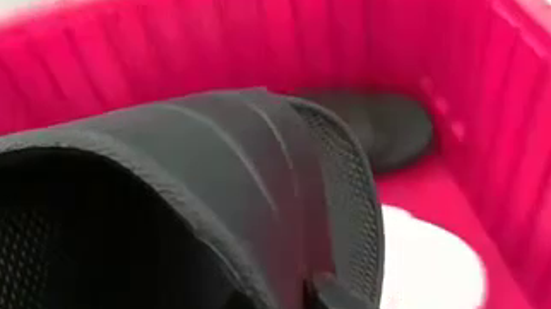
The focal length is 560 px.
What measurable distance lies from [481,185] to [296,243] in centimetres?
38.4

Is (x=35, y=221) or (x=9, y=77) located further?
(x=9, y=77)

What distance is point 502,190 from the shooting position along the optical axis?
42.3 cm

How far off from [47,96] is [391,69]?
30.5cm

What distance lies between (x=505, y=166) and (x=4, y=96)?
398 millimetres

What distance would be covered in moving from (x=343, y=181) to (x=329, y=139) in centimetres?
1.4

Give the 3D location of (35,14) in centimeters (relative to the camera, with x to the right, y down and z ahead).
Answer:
(-18.7, -10.8, 42.6)

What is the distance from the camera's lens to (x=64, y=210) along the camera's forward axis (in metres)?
0.12

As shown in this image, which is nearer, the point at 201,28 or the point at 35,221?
the point at 35,221

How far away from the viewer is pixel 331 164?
0.17m

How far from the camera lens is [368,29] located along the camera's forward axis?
0.50 m

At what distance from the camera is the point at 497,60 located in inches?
15.27

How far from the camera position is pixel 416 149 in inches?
19.10

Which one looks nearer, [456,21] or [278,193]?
[278,193]

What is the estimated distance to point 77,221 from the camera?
11.9 cm

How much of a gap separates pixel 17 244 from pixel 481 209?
1.384ft

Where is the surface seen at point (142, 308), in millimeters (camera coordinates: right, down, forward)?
(-33, 38, 132)

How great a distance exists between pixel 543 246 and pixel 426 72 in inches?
7.15

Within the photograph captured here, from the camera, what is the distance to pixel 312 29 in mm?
489

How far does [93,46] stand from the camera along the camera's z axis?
44.7 cm

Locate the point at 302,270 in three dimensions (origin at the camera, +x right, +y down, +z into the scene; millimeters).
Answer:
(5, 22, 104)
